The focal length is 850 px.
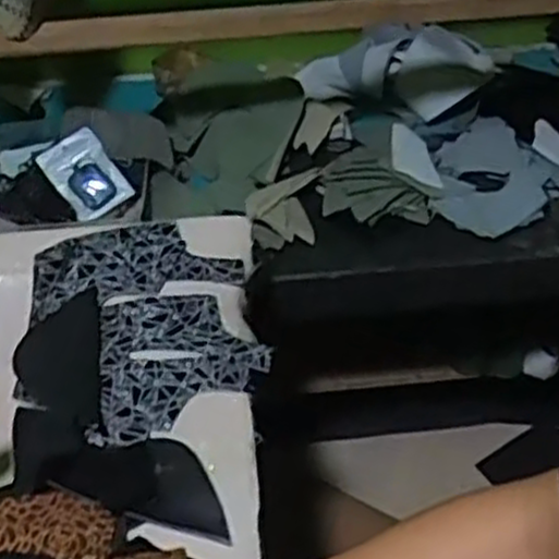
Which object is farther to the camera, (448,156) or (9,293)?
(448,156)

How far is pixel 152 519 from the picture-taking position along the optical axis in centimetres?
60.1

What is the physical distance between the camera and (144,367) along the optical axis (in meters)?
0.683

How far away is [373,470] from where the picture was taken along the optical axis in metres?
1.442

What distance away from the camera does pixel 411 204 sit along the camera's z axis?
0.973m

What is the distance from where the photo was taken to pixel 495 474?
147.0 cm

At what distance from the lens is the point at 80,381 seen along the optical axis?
66.4cm

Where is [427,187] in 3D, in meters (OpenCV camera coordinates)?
(0.172, -0.107, 0.986)

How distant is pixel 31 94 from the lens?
1.136m

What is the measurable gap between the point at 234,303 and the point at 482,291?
350mm

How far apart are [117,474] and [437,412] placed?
2.964 feet

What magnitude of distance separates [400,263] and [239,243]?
23.2 centimetres

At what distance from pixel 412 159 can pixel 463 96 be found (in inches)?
5.22

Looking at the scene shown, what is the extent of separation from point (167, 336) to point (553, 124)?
0.630 metres

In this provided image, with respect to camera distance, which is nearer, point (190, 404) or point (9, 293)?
point (190, 404)

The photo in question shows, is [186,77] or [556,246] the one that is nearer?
[556,246]

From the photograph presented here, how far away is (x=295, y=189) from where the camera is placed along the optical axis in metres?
0.977

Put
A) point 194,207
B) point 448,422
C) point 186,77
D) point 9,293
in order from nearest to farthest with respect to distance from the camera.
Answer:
point 9,293
point 194,207
point 186,77
point 448,422

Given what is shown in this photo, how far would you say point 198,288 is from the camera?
736 mm

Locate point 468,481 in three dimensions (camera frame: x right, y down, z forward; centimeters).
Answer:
(31.9, 34.1, 146.7)

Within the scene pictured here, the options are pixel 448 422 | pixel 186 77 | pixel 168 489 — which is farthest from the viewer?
pixel 448 422

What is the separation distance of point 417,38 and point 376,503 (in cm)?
73.4

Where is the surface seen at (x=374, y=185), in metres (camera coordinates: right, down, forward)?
(0.110, -0.109, 0.979)
